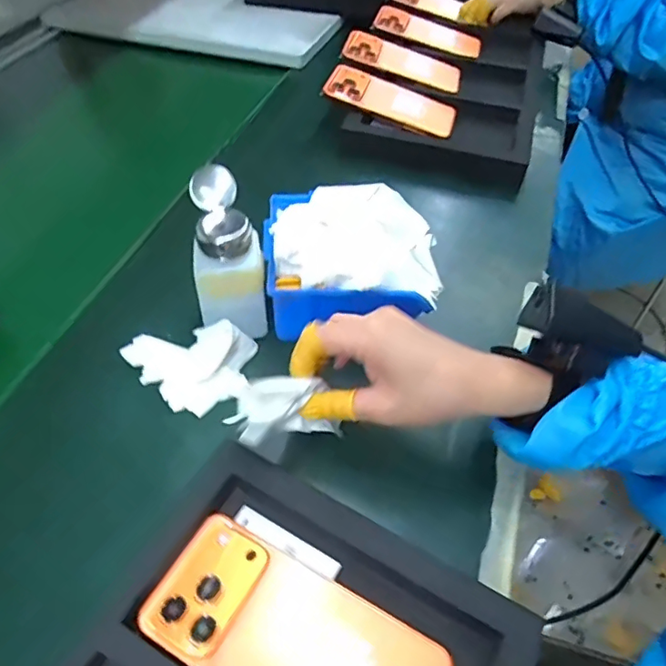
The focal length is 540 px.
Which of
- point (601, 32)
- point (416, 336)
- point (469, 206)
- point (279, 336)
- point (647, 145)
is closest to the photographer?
point (416, 336)

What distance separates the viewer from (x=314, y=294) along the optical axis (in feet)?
1.346

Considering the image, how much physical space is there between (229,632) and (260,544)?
0.050 m

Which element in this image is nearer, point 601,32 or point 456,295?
point 456,295

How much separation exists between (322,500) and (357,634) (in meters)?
0.077

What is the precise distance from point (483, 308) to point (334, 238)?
0.244 metres

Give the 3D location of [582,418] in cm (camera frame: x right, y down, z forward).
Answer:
(14.5, 5.0, 31.6)

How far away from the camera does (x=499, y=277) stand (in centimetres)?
59.3

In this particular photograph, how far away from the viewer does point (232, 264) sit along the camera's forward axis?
39.7cm

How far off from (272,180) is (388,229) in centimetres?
22.7

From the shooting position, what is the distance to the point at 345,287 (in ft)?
1.337

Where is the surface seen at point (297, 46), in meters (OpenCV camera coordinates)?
(-0.050, -0.401, 0.762)

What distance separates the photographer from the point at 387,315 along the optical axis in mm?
345

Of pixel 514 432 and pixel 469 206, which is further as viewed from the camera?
pixel 469 206

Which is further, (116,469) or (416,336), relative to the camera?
(116,469)

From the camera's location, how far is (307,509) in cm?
34.1

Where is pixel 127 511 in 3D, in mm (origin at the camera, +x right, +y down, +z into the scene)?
(-139, 121, 368)

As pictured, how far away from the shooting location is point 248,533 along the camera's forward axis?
33.8 cm

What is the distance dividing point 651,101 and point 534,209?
1.319ft

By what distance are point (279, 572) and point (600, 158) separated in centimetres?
89.9

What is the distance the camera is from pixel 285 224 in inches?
18.18

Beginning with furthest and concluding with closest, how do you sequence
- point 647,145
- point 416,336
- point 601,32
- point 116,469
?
1. point 647,145
2. point 601,32
3. point 116,469
4. point 416,336

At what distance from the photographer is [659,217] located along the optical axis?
0.896 meters
